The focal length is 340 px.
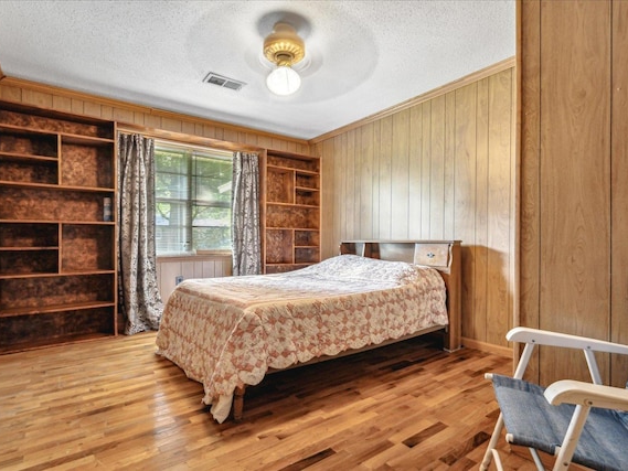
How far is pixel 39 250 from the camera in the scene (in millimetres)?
3353

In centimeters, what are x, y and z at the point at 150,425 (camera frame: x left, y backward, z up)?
(88, -180, -102)

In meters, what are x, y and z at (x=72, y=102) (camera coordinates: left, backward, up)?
(2.53, -3.47, 1.40)

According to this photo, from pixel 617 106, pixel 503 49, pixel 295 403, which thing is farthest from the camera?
pixel 503 49

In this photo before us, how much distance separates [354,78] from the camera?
3.21 meters

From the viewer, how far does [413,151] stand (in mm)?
3749

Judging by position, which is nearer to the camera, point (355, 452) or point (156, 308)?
point (355, 452)

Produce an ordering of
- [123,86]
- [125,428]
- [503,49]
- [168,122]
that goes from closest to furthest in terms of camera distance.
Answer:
[125,428], [503,49], [123,86], [168,122]

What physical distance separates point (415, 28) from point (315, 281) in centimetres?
220

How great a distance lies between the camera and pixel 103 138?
360cm

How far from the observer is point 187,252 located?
4.34 m

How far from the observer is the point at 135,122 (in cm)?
378

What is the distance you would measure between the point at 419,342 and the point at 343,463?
210 centimetres

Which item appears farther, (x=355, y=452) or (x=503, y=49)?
(x=503, y=49)

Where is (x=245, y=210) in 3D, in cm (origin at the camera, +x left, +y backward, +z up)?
(92, -454, 34)

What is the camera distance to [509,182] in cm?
299

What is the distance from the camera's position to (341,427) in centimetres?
183

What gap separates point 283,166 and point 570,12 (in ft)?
12.4

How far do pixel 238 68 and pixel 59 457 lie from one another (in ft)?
9.73

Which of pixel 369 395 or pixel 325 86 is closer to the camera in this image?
pixel 369 395

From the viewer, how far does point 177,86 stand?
11.0 feet

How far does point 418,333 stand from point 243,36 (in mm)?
2761

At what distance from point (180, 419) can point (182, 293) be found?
1094 millimetres
